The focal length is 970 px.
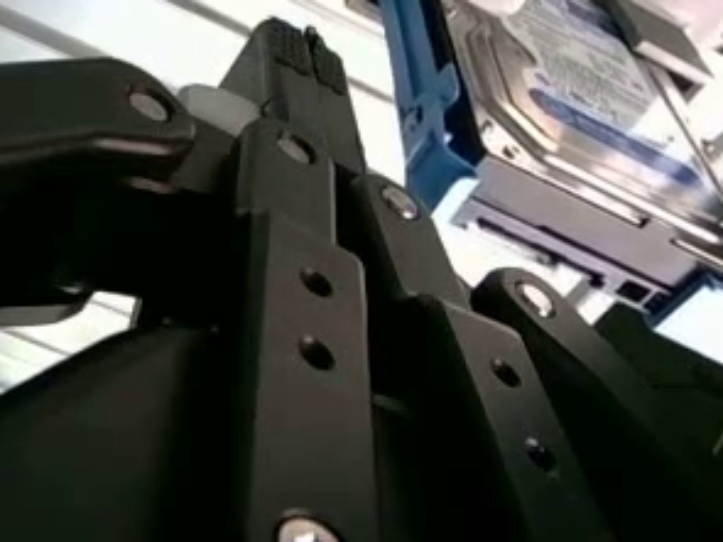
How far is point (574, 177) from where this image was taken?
0.237 m

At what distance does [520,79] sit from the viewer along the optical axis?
0.260 metres

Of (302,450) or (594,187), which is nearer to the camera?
(302,450)

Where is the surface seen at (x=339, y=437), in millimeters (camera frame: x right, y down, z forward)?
(-2, 13, 79)

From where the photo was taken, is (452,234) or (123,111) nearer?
(123,111)

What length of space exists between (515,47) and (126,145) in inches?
7.50

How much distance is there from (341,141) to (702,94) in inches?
11.80

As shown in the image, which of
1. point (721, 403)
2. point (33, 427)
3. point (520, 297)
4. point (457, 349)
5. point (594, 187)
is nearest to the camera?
point (33, 427)

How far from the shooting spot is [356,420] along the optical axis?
0.083 meters

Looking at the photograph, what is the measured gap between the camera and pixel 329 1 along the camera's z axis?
36.3 cm

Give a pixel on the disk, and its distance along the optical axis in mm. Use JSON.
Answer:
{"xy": [599, 91], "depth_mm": 287}

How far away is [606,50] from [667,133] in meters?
0.045

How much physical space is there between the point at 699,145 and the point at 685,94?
0.055m

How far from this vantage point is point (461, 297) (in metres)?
0.117

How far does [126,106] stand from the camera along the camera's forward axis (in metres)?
0.109

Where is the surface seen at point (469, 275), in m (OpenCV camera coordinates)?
(0.048, 0.001, 0.456)

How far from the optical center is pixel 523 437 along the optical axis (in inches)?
3.61

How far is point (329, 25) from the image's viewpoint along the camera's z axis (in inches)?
14.58
